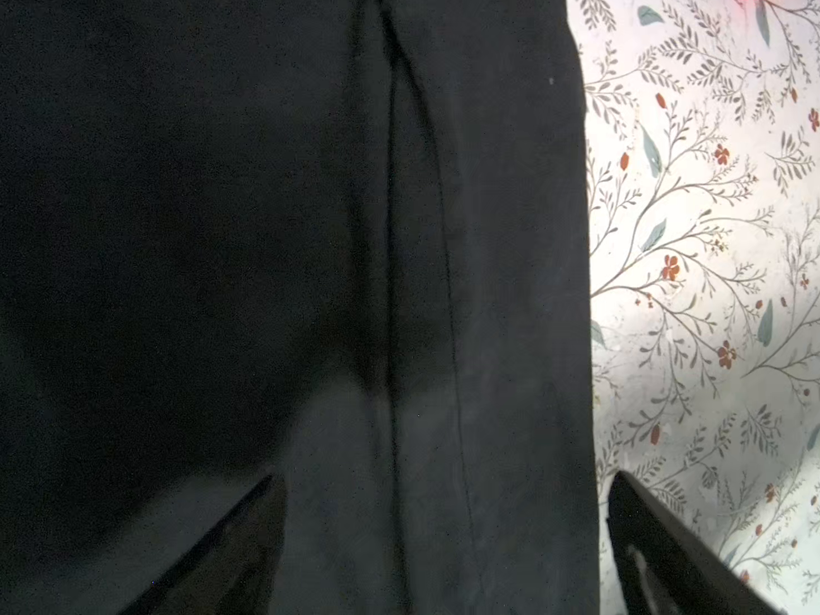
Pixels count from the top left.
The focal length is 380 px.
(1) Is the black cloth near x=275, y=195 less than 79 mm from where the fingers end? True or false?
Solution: False
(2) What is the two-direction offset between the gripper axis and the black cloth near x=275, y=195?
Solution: Left 55 mm; up 55 mm
